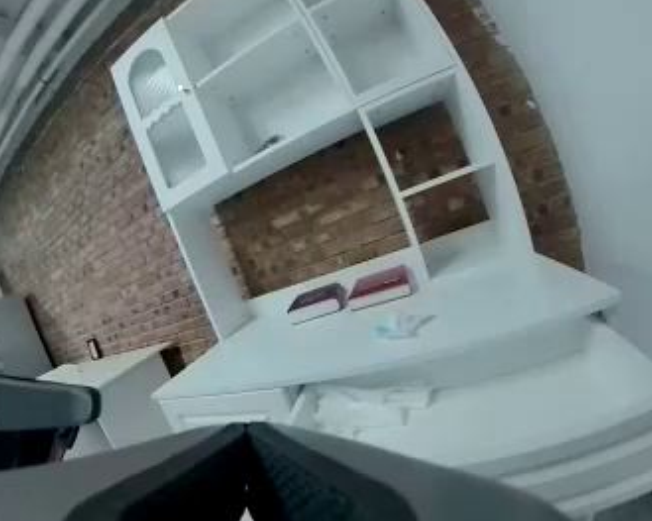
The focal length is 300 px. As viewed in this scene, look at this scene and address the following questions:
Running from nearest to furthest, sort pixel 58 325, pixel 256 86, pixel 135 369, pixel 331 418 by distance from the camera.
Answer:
pixel 331 418
pixel 256 86
pixel 135 369
pixel 58 325

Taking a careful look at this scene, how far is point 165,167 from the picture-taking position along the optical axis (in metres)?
0.915

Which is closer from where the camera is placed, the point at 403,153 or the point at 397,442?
the point at 397,442

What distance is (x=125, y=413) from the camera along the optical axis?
1026 millimetres

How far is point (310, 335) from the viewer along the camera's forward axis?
0.774 metres

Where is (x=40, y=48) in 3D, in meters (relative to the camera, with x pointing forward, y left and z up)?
(0.959, 1.454, 1.221)

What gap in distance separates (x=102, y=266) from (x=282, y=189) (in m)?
1.234

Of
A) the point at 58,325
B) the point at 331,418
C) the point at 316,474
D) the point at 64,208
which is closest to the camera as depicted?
the point at 316,474

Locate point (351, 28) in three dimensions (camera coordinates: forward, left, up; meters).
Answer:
(0.894, -0.123, 0.774)

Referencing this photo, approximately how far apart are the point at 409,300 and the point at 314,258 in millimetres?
510

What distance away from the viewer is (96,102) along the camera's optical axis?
4.134ft

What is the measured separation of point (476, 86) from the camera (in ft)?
3.167

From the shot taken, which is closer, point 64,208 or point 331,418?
point 331,418

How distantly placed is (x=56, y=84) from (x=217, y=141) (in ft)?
5.320

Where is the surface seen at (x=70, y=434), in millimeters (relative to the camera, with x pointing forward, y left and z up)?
(131, 161, -118)

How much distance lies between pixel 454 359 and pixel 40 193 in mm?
2501

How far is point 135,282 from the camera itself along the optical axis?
4.672 ft

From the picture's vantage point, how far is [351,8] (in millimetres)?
787

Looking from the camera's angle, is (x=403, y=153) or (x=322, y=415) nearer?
(x=322, y=415)

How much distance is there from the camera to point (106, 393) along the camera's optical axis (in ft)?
3.193

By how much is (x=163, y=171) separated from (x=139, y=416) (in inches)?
43.07

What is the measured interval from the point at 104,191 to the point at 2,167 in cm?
147.0

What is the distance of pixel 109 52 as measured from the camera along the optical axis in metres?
1.189
